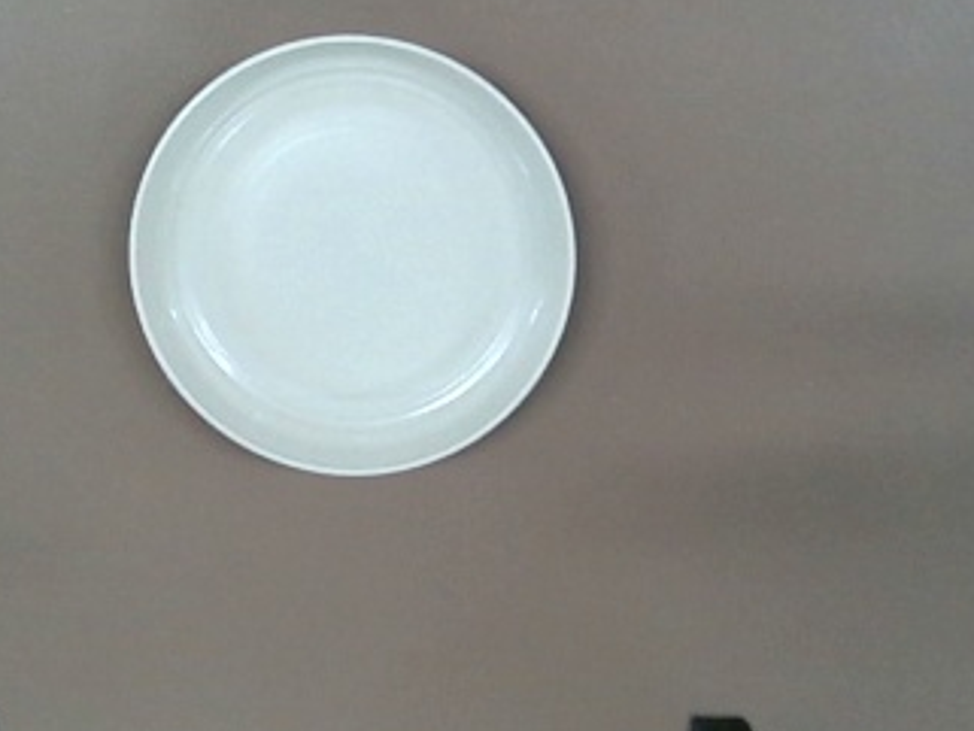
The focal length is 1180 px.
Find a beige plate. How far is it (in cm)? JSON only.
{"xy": [353, 259], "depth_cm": 54.1}
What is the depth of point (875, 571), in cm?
57.3
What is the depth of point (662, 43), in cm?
52.7
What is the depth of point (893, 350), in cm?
55.3
